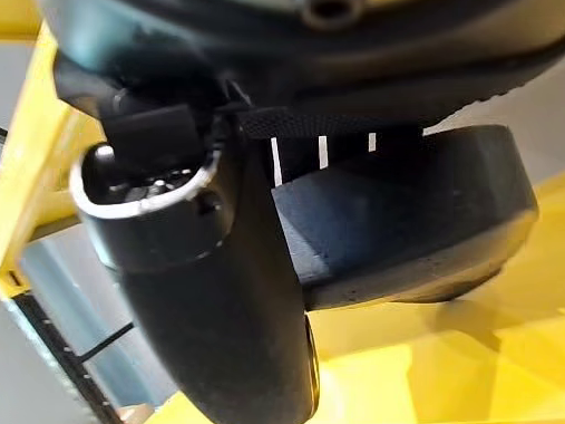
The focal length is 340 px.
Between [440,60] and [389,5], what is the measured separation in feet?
0.040

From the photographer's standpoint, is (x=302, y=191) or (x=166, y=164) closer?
(x=166, y=164)

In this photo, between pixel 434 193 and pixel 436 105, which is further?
pixel 434 193

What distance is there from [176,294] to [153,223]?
0.015 metres

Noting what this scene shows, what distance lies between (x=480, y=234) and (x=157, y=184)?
0.077 metres

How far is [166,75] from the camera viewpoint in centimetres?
5.9

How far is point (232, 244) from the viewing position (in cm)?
6.3

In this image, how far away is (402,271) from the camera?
0.272 ft

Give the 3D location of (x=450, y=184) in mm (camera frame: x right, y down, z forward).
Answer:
(45, -7, 87)

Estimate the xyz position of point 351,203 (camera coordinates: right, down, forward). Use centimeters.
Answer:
(2.0, -0.2, 9.4)

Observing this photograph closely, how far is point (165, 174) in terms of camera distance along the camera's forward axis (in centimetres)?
6.3

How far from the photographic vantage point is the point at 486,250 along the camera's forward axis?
0.086m

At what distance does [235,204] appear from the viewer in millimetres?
63

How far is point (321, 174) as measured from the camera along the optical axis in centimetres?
10.3

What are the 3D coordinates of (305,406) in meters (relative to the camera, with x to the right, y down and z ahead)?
(0.006, 0.053, 0.091)

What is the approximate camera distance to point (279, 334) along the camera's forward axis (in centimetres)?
7.6

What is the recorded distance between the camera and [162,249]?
6.0cm

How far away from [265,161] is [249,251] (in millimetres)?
39

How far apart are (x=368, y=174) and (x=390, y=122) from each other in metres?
0.026
